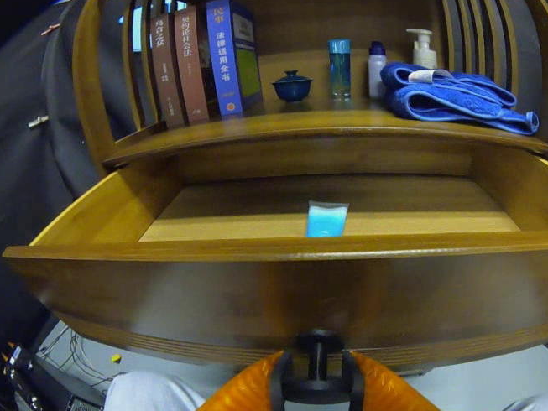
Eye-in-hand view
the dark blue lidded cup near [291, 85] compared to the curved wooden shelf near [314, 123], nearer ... The curved wooden shelf
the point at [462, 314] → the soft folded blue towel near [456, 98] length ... 10.4 inches
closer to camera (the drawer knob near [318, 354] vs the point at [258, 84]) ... The drawer knob near [318, 354]
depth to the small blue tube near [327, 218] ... 10.8 inches
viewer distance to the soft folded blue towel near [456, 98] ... 9.2 inches
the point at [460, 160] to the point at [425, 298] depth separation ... 9.6 inches
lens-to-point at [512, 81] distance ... 9.9 inches
